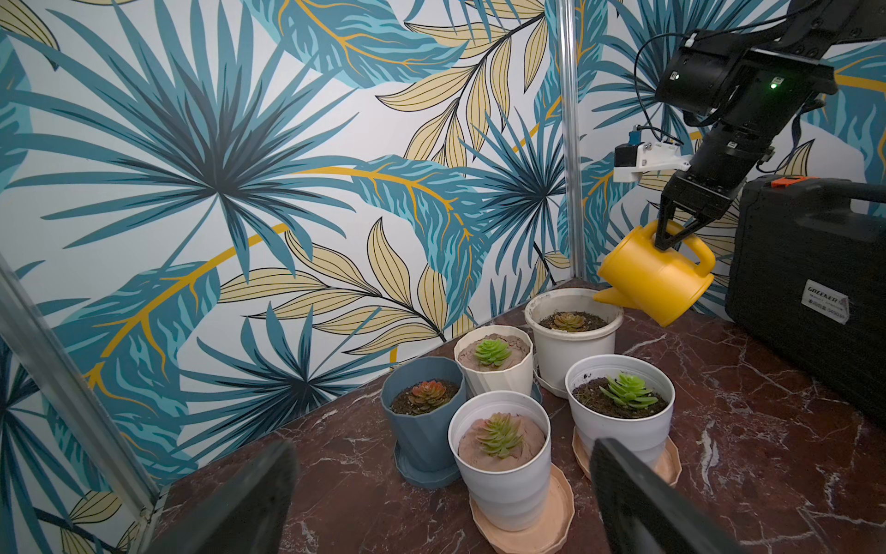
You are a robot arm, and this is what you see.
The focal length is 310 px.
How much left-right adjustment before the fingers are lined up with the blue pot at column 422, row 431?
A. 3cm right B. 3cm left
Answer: B
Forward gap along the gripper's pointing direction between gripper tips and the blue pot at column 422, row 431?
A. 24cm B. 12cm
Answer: A
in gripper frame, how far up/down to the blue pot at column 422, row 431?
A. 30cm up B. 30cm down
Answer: B
